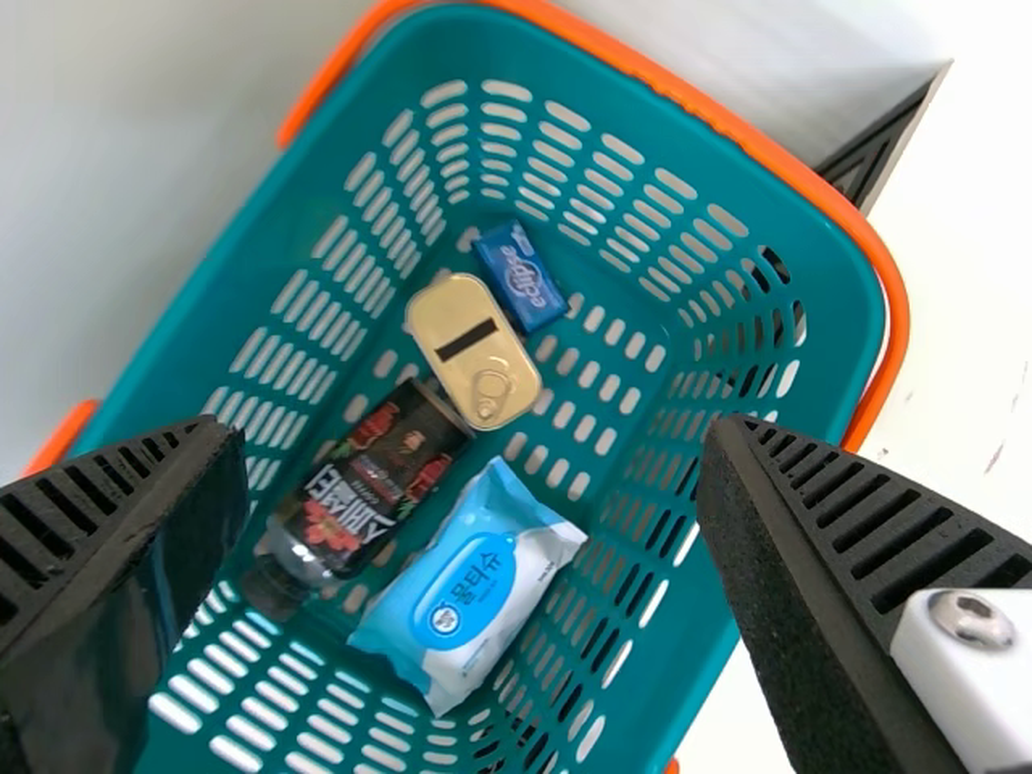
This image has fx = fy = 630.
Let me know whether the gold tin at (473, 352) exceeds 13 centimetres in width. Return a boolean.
False
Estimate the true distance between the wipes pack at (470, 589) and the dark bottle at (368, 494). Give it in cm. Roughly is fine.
Estimated: 9 centimetres.
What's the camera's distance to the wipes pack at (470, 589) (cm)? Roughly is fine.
It's about 38 centimetres away.
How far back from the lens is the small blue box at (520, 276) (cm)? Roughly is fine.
About 44 centimetres.
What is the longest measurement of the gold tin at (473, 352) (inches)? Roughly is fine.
Around 4 inches long.
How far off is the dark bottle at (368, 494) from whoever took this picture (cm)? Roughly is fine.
Maybe 37 centimetres.
